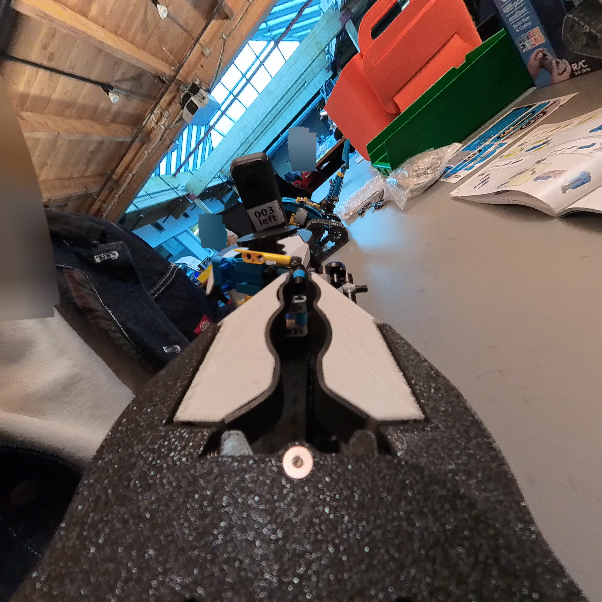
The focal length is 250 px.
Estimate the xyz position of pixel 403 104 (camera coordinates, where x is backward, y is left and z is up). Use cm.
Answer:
(-64.3, -26.1, 50.1)

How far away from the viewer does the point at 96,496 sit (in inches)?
1.97

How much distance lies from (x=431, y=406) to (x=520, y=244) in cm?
24.0

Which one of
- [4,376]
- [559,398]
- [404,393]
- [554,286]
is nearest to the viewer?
[404,393]

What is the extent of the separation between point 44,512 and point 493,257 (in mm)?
416

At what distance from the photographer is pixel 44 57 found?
2.65 meters

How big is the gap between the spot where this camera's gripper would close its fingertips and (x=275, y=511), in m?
0.12

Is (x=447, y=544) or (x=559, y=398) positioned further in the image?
(x=559, y=398)

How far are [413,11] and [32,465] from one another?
3.224 ft

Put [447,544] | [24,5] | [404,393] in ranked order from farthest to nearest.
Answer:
[24,5]
[404,393]
[447,544]

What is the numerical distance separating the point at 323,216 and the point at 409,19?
48.8cm

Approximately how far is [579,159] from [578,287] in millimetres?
136

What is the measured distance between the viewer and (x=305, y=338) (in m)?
0.31

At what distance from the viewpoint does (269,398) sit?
7.0 cm

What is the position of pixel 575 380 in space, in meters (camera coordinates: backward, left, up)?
(-0.135, -0.147, -0.043)

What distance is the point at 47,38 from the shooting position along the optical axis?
2546mm

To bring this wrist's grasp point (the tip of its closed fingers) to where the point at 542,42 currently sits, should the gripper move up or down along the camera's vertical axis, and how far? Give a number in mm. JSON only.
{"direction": "up", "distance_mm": 365}

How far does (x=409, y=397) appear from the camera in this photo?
0.07m

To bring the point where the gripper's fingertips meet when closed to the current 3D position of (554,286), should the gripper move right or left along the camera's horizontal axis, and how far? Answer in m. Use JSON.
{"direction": "right", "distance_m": 0.180}

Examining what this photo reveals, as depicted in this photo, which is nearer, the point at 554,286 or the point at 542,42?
the point at 554,286

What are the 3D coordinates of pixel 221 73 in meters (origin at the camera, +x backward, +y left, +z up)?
(-4.188, 1.323, 3.777)

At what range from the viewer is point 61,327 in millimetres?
261

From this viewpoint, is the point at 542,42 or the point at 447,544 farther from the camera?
the point at 542,42

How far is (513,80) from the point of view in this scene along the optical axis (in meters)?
0.46

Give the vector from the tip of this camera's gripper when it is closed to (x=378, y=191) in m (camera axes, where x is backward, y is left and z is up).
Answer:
(-0.476, -0.195, 0.257)

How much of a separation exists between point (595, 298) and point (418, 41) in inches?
29.71

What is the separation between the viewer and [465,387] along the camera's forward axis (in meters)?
0.17
